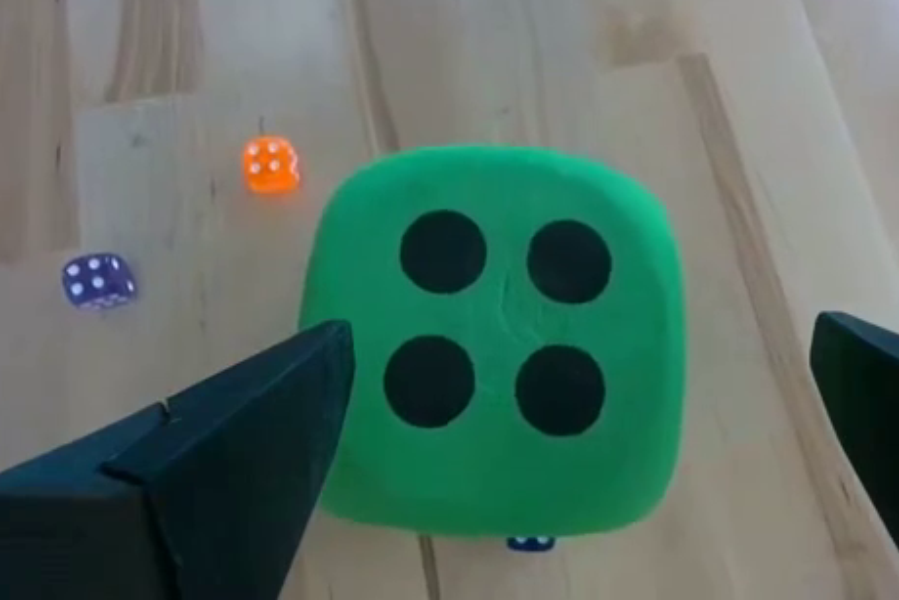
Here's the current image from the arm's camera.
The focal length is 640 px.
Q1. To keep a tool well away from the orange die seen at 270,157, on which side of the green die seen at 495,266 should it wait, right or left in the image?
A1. right

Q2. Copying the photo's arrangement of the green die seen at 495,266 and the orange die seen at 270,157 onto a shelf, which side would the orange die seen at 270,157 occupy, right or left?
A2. left

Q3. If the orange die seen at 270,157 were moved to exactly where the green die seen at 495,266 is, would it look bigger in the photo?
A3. yes

